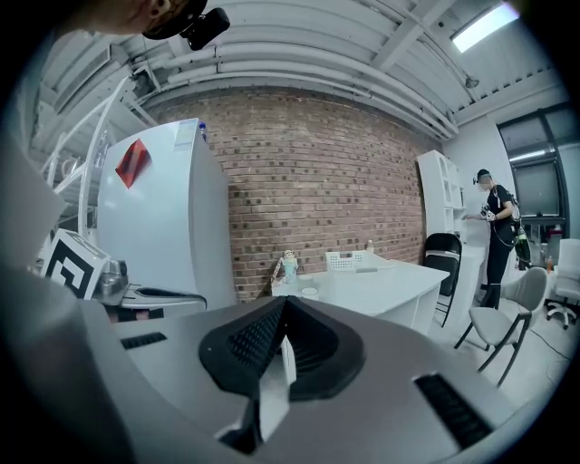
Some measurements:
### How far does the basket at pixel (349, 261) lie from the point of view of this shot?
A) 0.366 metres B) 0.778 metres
B)

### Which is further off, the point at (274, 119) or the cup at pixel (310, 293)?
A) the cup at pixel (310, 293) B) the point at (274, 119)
B)

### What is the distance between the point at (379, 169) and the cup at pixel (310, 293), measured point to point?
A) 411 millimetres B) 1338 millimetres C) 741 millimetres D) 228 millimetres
B)

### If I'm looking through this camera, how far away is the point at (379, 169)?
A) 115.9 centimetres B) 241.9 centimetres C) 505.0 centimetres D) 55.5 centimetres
A)

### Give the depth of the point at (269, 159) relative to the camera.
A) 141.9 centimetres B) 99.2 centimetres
B)

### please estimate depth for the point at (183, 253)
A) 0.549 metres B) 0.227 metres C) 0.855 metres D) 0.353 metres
D)

